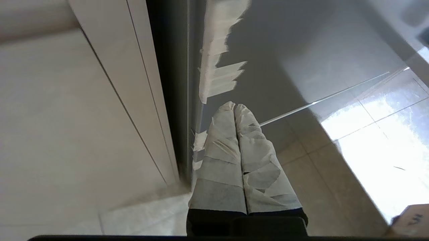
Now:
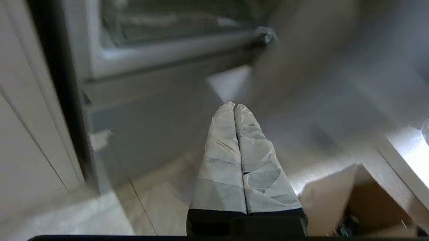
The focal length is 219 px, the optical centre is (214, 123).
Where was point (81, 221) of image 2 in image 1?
[177, 212]
